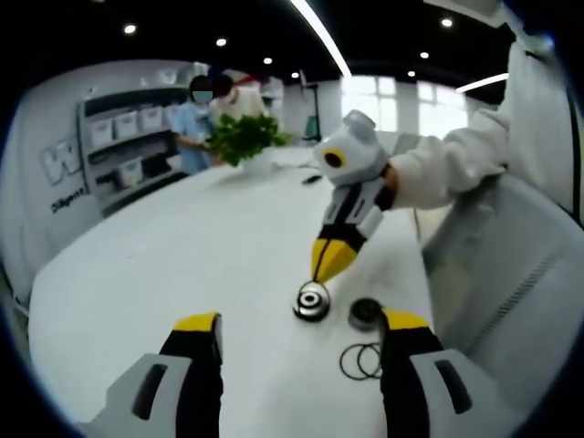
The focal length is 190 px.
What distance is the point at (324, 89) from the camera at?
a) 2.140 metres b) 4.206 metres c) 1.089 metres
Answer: b) 4.206 metres
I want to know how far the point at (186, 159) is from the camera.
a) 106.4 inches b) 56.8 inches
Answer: b) 56.8 inches
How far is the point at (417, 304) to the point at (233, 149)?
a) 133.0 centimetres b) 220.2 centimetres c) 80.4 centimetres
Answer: c) 80.4 centimetres
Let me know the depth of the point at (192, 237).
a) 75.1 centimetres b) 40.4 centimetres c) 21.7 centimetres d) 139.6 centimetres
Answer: b) 40.4 centimetres
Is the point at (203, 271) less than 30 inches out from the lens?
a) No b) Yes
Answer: b) Yes
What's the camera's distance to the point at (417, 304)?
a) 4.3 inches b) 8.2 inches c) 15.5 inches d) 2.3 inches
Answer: b) 8.2 inches
